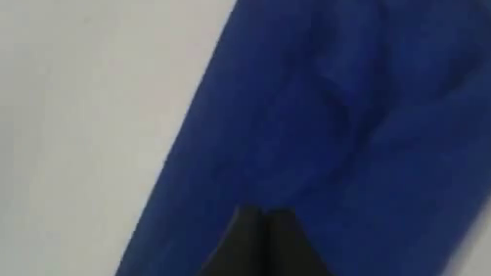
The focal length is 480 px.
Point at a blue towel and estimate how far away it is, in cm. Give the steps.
Location: (374, 90)
Endpoints: (188, 112), (463, 235)
Apparent span = √((463 − 188)² + (235 − 112)²) = 301 px
Real span ≈ 18.1 cm
Depth = focal length × real span / apparent span = 480 × 18.1 / 301 = 28.9 cm
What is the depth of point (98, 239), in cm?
31.6
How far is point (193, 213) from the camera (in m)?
0.294
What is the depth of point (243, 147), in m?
0.300
